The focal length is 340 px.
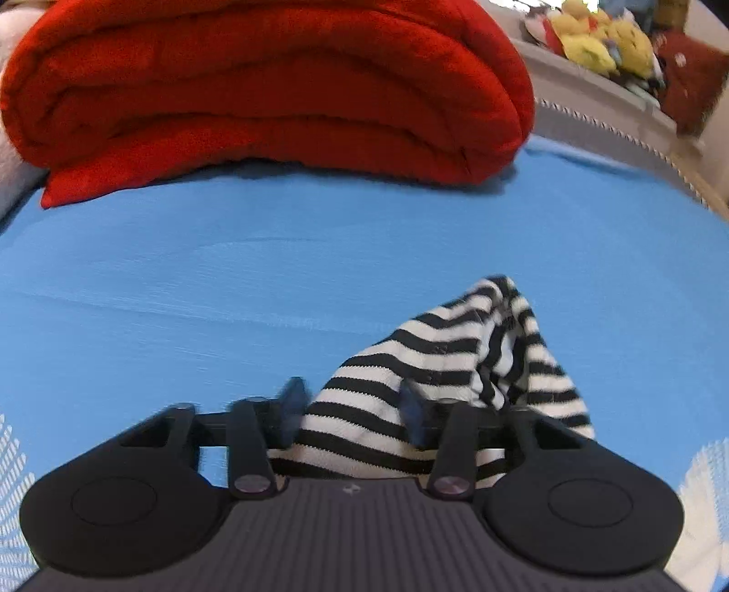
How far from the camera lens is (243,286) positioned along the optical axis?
0.23 m

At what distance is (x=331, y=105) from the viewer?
0.799 feet

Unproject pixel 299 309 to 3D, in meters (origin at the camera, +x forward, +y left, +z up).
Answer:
(0.217, 0.036, -0.003)

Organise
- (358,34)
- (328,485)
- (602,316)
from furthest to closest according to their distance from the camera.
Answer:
(602,316) → (358,34) → (328,485)

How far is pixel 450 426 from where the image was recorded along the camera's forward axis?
8.4cm

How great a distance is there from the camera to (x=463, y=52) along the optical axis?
19.7cm

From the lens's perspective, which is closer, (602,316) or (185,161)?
(602,316)

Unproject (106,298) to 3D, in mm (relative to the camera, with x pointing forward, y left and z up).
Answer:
(210, 189, 4)

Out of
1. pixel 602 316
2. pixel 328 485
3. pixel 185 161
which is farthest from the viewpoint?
pixel 185 161

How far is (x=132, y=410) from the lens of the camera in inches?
6.47

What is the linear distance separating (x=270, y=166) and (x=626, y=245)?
40.8cm

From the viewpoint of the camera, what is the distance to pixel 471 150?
10.95 inches

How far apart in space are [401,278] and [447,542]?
204 mm

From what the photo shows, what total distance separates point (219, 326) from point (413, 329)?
4.72 inches

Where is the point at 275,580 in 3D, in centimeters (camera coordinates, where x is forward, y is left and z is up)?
(3.7, 1.2, -4.1)

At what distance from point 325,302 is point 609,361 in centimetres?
22.1

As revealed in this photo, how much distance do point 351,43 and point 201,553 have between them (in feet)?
0.90

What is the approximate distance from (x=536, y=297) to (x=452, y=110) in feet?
0.55

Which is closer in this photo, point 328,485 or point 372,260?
point 328,485

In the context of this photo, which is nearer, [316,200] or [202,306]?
[202,306]

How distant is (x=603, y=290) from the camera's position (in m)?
0.25

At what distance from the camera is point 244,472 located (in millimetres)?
63

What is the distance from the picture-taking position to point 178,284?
0.22m
